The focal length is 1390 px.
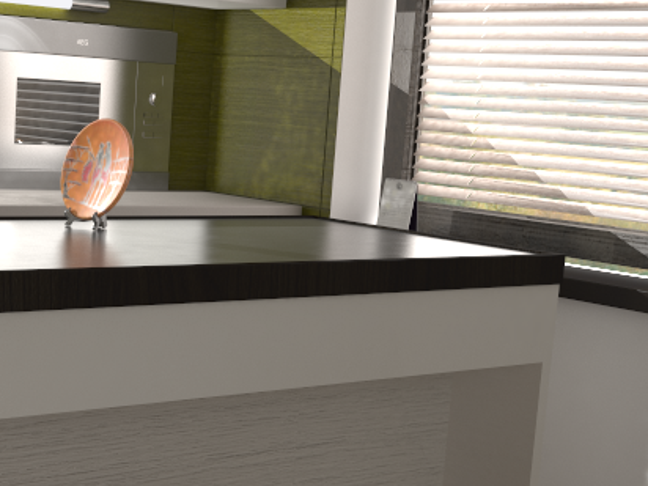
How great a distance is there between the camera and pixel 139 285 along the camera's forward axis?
1.91 metres

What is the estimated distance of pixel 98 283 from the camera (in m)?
1.86

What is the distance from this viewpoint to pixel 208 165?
4276mm

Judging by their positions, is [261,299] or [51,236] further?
[51,236]

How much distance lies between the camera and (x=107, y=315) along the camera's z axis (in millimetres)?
1880

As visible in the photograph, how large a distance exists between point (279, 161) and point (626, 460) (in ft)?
4.50

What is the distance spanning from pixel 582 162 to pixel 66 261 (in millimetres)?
1889

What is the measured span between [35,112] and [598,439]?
174 cm

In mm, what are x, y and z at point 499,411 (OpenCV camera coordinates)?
(324, 314, 2622)

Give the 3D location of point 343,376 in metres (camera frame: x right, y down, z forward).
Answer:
(0.03, 0.21, 2.21)

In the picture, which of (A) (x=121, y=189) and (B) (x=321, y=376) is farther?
(A) (x=121, y=189)

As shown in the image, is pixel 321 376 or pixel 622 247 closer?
pixel 321 376

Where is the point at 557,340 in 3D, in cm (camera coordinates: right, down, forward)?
(54, 23, 334)

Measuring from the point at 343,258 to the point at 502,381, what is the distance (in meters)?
0.53

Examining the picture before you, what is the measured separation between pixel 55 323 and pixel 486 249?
1.00 meters

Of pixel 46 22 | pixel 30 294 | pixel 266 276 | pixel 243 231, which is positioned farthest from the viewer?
pixel 46 22

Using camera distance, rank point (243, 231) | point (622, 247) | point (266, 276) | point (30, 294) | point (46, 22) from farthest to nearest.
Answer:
point (46, 22), point (622, 247), point (243, 231), point (266, 276), point (30, 294)

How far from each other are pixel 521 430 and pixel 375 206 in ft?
4.94

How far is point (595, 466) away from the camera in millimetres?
3261

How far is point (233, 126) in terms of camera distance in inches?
165

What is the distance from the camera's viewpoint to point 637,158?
3400 mm

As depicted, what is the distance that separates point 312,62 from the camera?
12.9ft

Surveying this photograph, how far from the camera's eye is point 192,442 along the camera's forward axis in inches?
89.7
